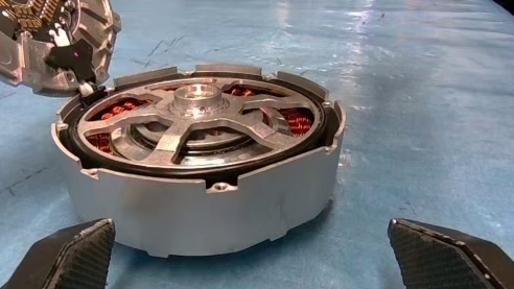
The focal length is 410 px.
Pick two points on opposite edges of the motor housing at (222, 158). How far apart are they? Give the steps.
Physical size ≈ 8.0 cm
Edge pixels: (66, 174), (341, 146)
Size in the image = √((341 − 66)² + (174 − 146)²) = 276 px
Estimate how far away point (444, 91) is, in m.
0.23
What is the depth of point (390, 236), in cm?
10.1
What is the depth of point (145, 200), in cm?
10.4
